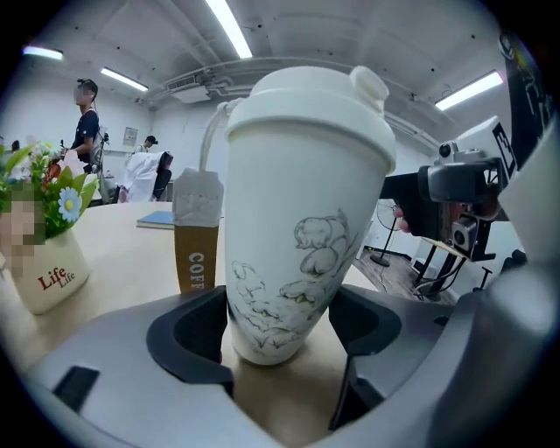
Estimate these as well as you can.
Calculate the distance from point (216, 161) to the travel cup at (297, 236). Report lengths in centimeters. Round it.
350 cm
Estimate, in the real 3D scene, the distance from point (181, 136) to the notebook at (157, 218). Report lengths in centimeters. Round it.
415 cm
which is deeper the brown coffee sachet at (197, 232) or the notebook at (157, 218)
The notebook
